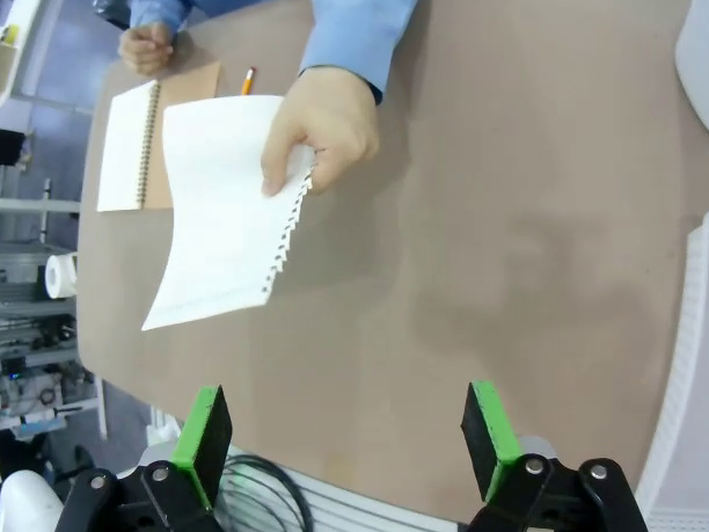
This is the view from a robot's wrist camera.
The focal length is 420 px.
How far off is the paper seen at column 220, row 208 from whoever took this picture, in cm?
32.5

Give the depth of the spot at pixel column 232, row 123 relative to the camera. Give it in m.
0.325

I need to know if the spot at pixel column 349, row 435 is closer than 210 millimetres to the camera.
no

